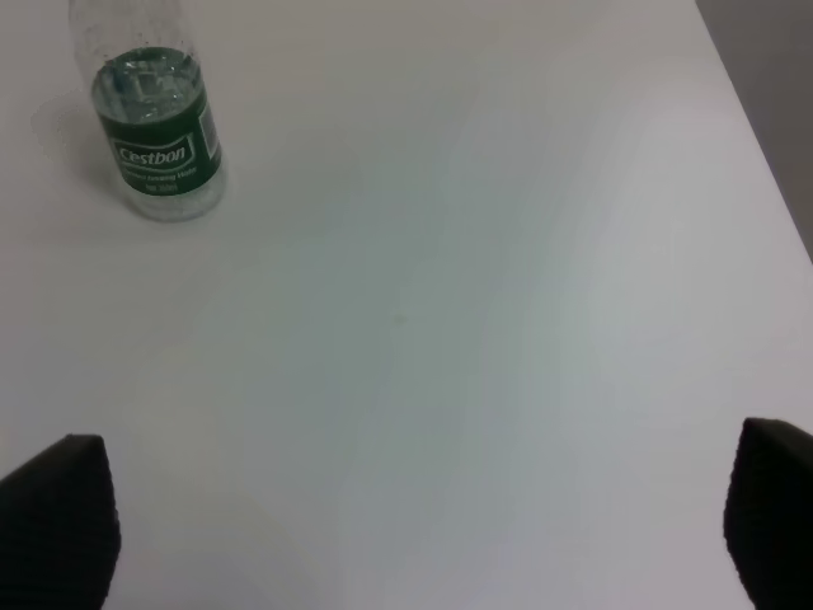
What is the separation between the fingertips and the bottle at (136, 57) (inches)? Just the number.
12.2
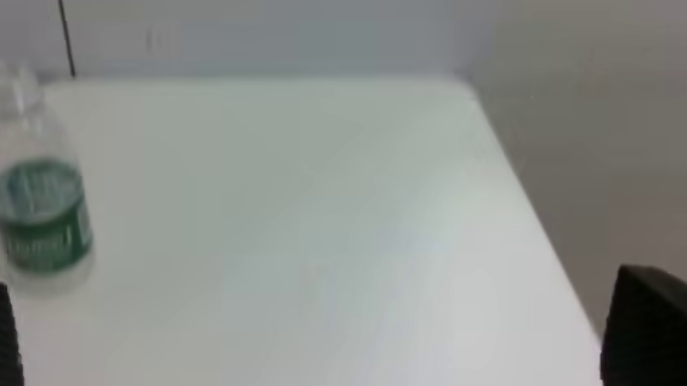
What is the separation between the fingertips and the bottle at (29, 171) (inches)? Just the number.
15.0
